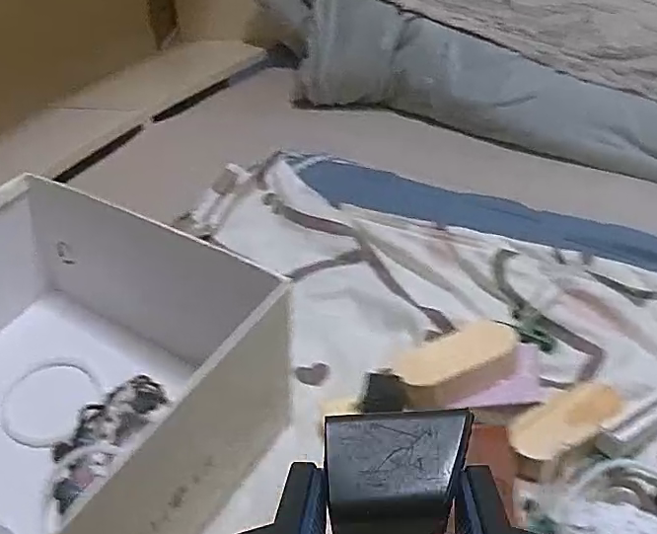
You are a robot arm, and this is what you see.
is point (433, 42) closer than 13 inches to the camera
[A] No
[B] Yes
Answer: A
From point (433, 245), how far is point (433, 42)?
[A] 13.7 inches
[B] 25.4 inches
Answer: A
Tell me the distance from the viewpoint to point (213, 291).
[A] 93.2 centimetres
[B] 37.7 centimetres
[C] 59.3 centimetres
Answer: B
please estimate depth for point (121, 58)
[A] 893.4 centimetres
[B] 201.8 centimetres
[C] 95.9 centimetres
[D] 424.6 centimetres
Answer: C
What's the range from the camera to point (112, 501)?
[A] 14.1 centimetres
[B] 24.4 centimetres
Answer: B
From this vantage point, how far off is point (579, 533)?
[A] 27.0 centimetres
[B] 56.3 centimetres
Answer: A
